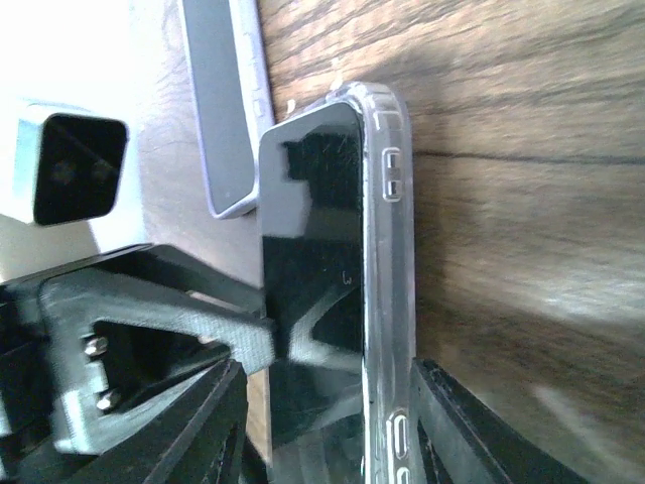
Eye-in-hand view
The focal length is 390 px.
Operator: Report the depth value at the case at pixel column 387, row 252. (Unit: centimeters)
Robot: 8.9 cm
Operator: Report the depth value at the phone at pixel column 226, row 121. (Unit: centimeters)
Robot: 19.0 cm
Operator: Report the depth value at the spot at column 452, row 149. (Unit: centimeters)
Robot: 9.5 cm
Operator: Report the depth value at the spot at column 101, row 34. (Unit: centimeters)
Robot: 53.5 cm
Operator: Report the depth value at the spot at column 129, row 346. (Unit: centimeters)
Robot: 14.8 cm
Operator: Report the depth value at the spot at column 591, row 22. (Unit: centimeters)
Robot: 6.7 cm
